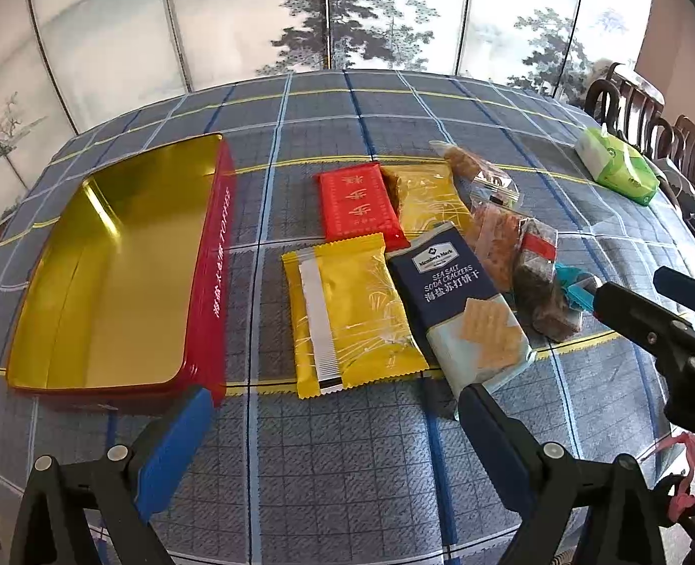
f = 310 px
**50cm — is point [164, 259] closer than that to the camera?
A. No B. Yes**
B.

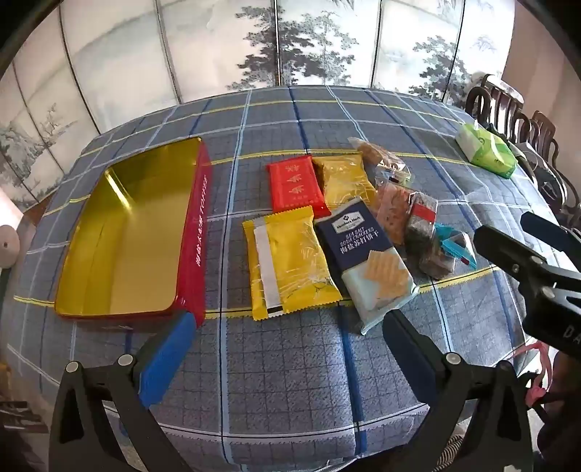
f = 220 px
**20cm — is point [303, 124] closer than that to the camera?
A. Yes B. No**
B.

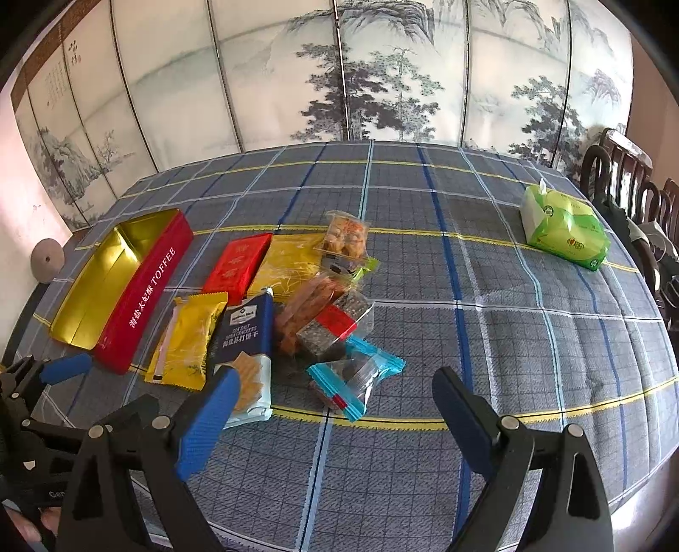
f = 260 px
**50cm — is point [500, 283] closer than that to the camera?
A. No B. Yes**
B.

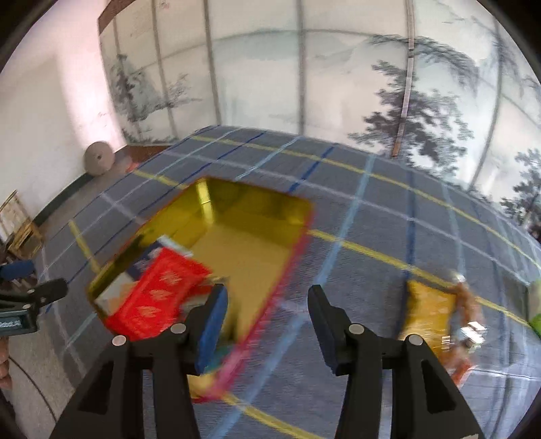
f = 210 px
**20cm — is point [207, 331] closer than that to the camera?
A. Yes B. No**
A.

